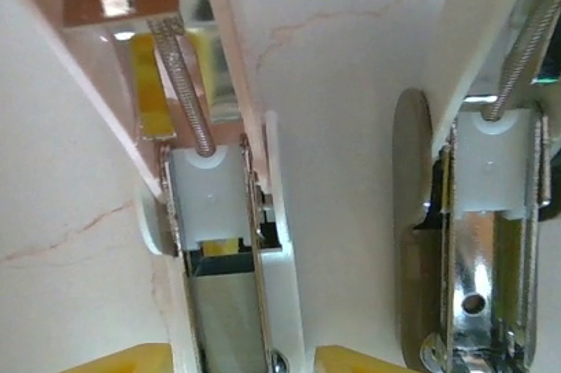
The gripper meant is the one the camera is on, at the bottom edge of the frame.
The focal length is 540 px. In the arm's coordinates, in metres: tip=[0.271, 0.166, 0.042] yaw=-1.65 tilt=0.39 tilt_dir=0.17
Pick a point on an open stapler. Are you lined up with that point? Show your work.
Open stapler: pixel (225, 302)
Spot straight below the gripper: (249, 343)
Offset right in the picture ~ -0.005 m
Offset up in the picture ~ 0.008 m
Picture right, in the arm's axes = (cos(yaw), sin(yaw)) = (cos(-1.65), sin(-1.65)) = (-0.079, -0.997)
Picture up, in the arm's axes = (-sin(yaw), cos(yaw)) = (0.997, -0.079)
Move = offset right * picture right + offset up * picture up = -0.005 * (-0.079, -0.997) + 0.008 * (0.997, -0.079) = (0.008, 0.004) m
Goal = tip + move = (0.271, 0.166) + (0.008, 0.004) = (0.279, 0.170) m
Distance to move = sqrt(0.008**2 + 0.004**2) = 0.009 m
Lined up (within 0.02 m)? 0.009 < 0.02, so yes
